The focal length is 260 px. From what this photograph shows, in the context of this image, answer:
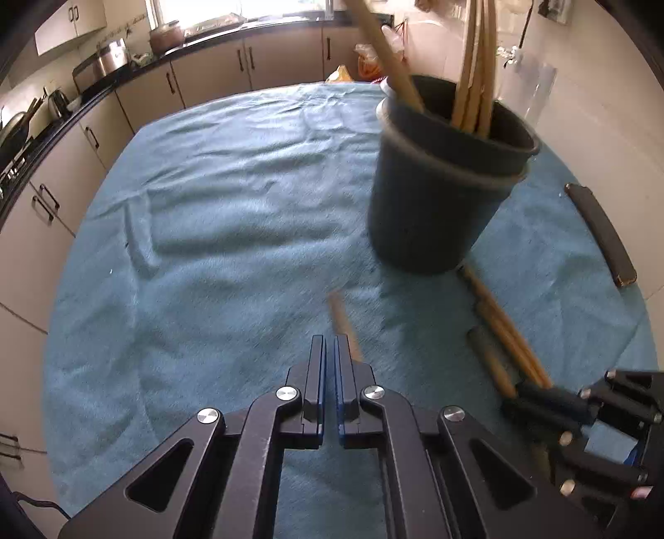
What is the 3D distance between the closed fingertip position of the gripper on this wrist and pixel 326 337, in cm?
0.8

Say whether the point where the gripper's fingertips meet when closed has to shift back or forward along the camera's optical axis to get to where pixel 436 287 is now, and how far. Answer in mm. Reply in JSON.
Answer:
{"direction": "forward", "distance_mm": 24}

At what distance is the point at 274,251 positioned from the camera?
6.53 inches

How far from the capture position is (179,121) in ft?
0.93

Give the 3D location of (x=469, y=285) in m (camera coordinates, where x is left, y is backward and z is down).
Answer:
(-0.094, -0.155, 0.006)

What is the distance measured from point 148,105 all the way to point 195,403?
1497mm

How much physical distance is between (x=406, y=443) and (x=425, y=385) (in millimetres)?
77

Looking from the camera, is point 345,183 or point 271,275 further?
point 345,183

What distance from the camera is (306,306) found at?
14.7 centimetres

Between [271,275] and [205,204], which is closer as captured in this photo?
[271,275]

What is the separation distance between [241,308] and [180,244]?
0.08m

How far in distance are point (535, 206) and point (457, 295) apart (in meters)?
0.17

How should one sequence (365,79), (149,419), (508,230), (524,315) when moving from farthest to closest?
(365,79)
(508,230)
(524,315)
(149,419)

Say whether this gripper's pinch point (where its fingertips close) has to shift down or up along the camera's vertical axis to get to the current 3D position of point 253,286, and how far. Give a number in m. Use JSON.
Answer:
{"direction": "up", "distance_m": 0.028}

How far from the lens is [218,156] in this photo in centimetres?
22.3

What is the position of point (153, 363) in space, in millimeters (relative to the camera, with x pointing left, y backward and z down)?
(111, -125, 55)

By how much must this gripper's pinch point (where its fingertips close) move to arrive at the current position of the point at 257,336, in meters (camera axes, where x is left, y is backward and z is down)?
(0.041, -0.008, -0.001)

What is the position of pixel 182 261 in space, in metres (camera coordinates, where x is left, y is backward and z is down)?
(0.107, -0.162, -0.010)

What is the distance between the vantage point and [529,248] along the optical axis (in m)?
0.17

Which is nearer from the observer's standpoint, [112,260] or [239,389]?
[239,389]

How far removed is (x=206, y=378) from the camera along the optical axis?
0.12 meters

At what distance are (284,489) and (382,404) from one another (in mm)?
84

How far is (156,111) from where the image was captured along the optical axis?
90.3 centimetres

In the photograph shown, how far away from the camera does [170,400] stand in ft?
0.38

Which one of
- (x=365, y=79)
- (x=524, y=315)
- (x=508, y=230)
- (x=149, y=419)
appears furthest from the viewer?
(x=365, y=79)

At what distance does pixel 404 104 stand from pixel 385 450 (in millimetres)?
120

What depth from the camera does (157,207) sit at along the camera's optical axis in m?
0.19
